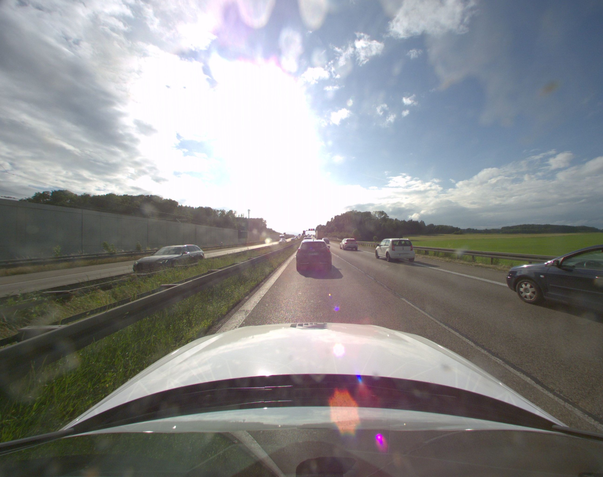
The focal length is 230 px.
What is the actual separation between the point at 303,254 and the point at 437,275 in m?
5.67

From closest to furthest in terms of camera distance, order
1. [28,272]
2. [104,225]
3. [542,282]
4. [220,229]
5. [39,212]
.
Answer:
1. [542,282]
2. [28,272]
3. [39,212]
4. [104,225]
5. [220,229]

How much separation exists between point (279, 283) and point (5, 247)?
2626cm

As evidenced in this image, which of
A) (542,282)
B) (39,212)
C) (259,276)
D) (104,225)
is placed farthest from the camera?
(104,225)

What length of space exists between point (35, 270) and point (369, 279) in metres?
21.9

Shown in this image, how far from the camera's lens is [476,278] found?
26.7 ft

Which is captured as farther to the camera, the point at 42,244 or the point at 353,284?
the point at 42,244

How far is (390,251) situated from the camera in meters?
13.9

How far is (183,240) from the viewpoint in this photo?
4500cm

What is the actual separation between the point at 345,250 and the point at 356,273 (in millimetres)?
18350

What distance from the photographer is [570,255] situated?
174 inches

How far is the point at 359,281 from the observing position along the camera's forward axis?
7.68 metres

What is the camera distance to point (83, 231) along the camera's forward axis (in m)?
25.1

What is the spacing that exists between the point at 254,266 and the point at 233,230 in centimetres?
6704

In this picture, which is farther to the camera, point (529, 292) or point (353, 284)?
point (353, 284)

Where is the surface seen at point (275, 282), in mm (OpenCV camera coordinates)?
(-1054, 1547, 7780)

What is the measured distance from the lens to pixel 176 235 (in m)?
42.5

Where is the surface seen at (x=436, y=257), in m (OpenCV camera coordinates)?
(9.29, 1.41, 16.05)

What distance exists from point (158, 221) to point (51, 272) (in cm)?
2455

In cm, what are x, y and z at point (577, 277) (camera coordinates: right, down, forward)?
(505, 74, 419)

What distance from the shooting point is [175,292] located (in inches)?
158

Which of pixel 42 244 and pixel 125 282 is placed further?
pixel 42 244

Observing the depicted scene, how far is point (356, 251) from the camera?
25299 mm
